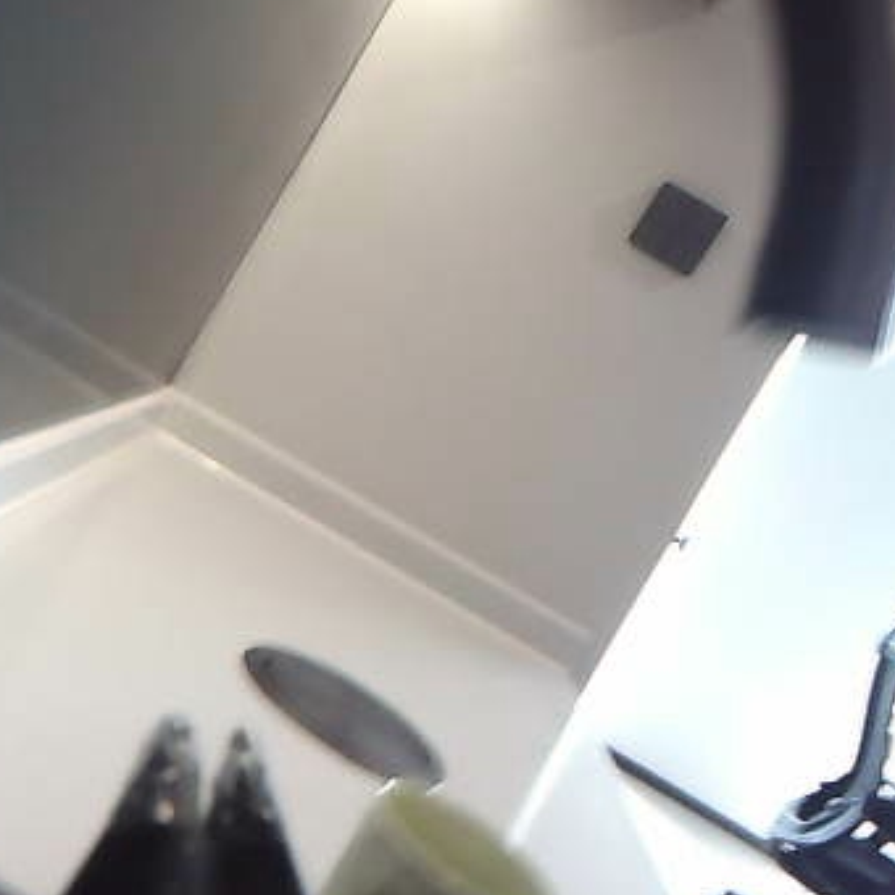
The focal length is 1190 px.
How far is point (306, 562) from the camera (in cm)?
122.9
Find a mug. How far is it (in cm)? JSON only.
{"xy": [438, 880], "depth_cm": 47.4}
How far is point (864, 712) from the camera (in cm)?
309.0
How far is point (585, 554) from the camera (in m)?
1.379
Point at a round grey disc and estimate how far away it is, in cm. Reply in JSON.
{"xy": [340, 712], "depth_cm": 86.2}
